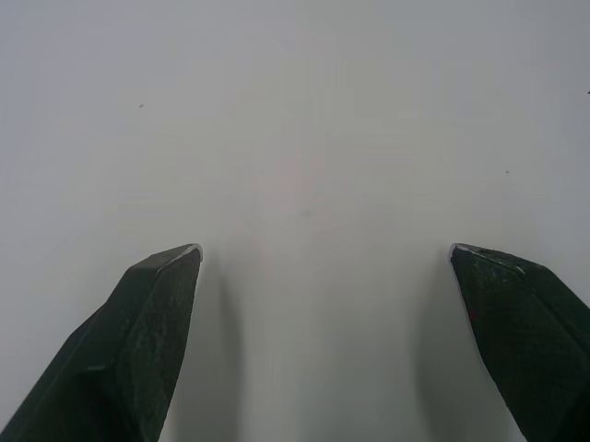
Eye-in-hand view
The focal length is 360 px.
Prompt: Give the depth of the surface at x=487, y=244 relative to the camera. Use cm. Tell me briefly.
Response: Maybe 10.5 centimeters.

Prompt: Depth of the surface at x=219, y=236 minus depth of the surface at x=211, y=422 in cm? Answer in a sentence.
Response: The gap is 2.1 centimeters.

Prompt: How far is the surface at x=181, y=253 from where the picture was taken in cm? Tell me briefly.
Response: Roughly 8.5 centimeters.

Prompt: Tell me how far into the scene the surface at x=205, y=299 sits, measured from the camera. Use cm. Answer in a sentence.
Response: Its depth is about 10.4 centimeters.

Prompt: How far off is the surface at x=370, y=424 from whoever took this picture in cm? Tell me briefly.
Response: 8.8 centimeters or so.

